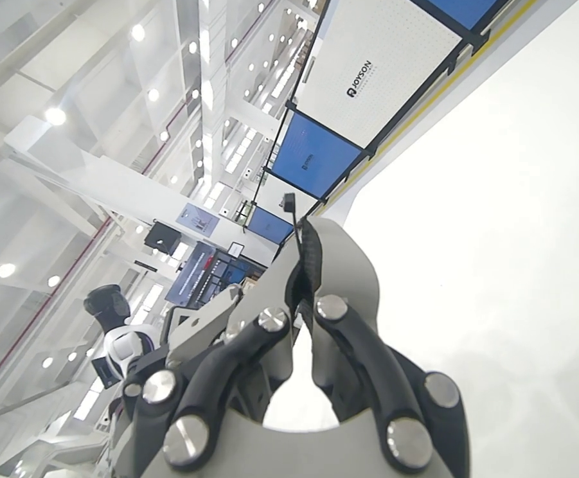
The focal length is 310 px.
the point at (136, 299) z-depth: 641 cm
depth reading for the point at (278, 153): 374 cm
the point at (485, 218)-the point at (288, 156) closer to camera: the point at (485, 218)
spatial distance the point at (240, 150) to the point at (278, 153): 339 cm
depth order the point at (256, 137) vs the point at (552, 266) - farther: the point at (256, 137)
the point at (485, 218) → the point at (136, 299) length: 716 cm
